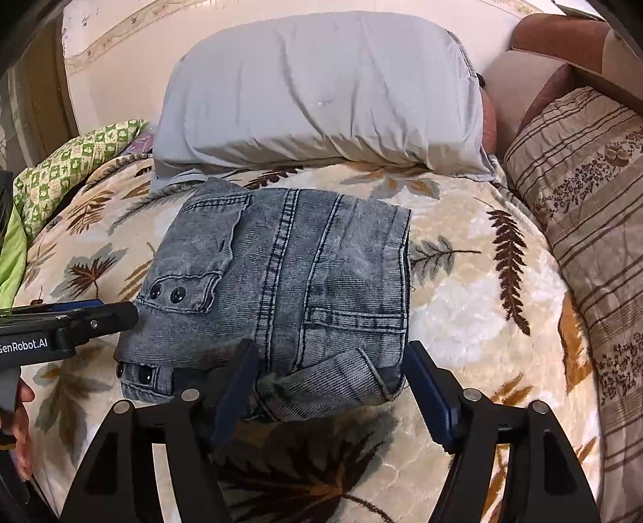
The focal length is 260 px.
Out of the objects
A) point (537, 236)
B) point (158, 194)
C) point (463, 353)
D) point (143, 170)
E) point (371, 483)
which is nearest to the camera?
point (371, 483)

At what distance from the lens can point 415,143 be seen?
0.340m

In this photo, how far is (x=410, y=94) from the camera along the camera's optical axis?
332 millimetres

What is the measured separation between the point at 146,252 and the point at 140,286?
6.2 centimetres

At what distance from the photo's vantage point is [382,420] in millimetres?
154

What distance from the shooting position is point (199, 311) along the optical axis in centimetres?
16.5

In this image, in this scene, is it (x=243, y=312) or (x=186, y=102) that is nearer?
(x=243, y=312)

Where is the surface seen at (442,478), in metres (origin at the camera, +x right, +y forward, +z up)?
(0.082, 0.114, -0.146)

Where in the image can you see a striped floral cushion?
(609, 239)

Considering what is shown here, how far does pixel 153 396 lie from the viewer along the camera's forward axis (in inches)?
5.22

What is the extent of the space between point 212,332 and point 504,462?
0.235 metres

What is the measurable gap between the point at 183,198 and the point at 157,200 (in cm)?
6.3

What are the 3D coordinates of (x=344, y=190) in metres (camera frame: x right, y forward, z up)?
(0.033, 0.365, 0.103)

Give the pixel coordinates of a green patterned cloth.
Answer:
[65, 164]

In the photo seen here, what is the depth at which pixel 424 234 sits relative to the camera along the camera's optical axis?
0.290 meters

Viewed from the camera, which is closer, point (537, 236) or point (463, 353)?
point (463, 353)

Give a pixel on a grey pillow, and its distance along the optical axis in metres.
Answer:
(324, 97), 0.345 metres

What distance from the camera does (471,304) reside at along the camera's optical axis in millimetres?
219

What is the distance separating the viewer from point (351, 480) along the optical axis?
124 mm

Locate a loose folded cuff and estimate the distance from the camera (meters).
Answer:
[337, 386], 0.126 meters

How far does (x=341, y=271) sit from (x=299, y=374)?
0.260 feet
